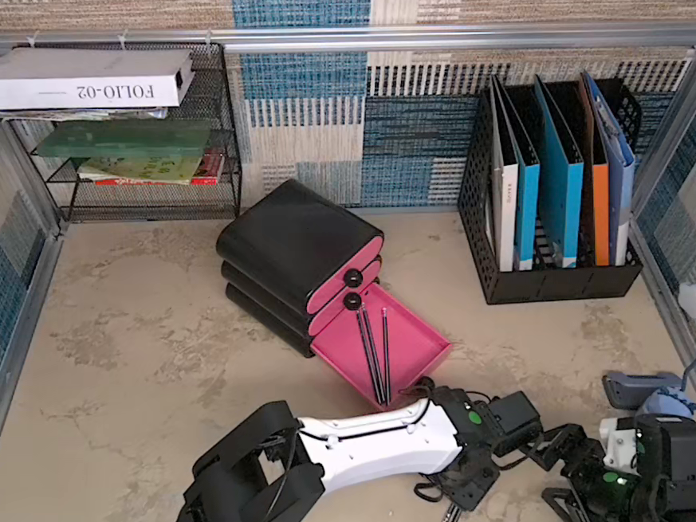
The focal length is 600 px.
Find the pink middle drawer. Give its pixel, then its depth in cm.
(332, 308), 94.8 cm
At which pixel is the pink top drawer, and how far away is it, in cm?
(352, 267), 92.4 cm
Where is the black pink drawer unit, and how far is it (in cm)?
(316, 286), 88.5 cm
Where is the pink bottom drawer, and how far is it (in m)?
(415, 344), 1.019 m
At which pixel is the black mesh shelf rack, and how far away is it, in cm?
(180, 162), 104.3 cm
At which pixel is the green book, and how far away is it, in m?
(77, 142), 1.000 m
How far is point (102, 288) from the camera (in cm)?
113.0
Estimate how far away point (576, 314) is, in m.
1.06
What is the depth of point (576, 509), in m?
0.70
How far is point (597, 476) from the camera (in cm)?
68.9
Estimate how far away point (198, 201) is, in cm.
125.2
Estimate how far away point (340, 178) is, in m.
1.21
